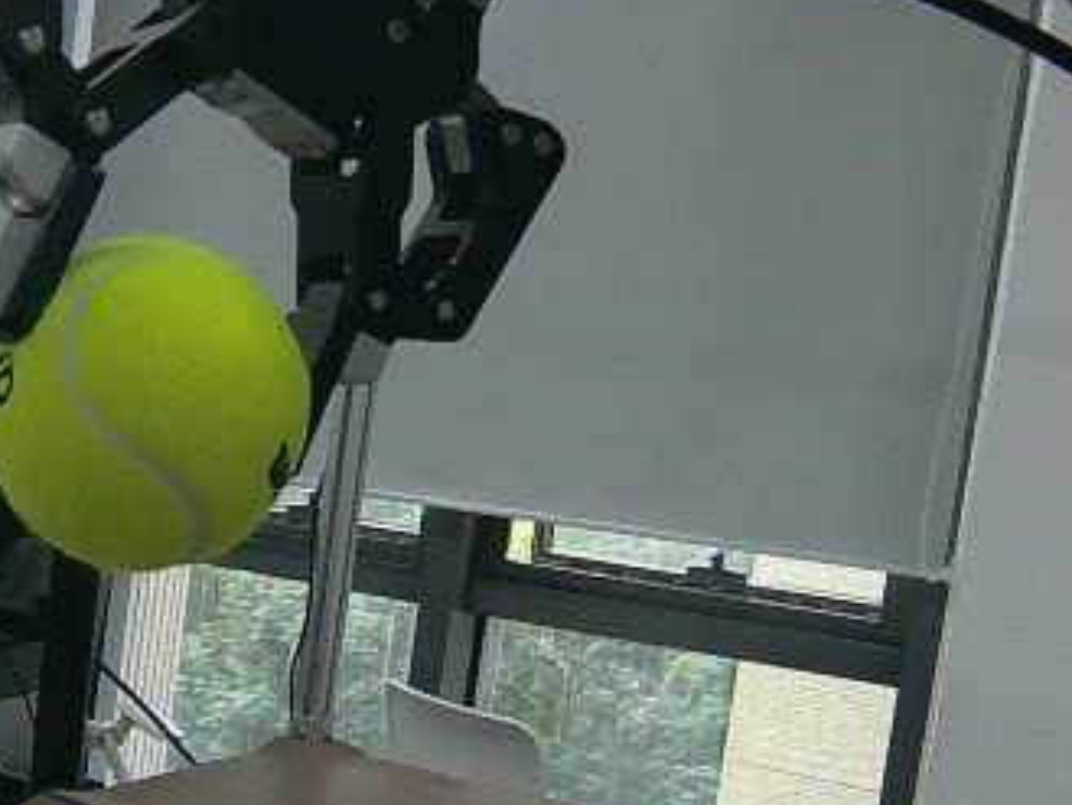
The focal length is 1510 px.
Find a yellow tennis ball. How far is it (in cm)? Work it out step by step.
Pixel: (141, 425)
Endpoints: (39, 534), (260, 286)
Apparent size = √((260 - 39)² + (534 - 286)²) = 332 px
Physical size ≈ 6.9 cm
Depth = focal length × physical size / apparent size = 1510 × 6.9 / 332 = 31.4 cm
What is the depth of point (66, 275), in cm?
30.9
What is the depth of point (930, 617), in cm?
251.5
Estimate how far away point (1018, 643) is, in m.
2.24
